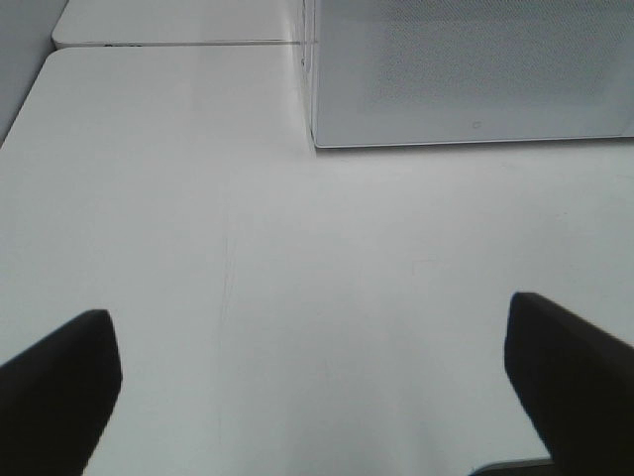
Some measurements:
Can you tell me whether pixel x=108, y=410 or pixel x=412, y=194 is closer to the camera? Pixel x=108, y=410 is nearer the lens.
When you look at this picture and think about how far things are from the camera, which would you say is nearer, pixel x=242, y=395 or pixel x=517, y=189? It looks like pixel x=242, y=395 is nearer.
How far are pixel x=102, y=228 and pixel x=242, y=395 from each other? About 22.5 cm.
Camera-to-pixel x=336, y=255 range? 46.3 cm or so.
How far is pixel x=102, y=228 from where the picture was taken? Somewhere near 48.3 cm.
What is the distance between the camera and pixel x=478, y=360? Estimated at 39.4 cm.
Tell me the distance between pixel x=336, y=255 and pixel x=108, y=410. About 35.4 cm, straight-line.
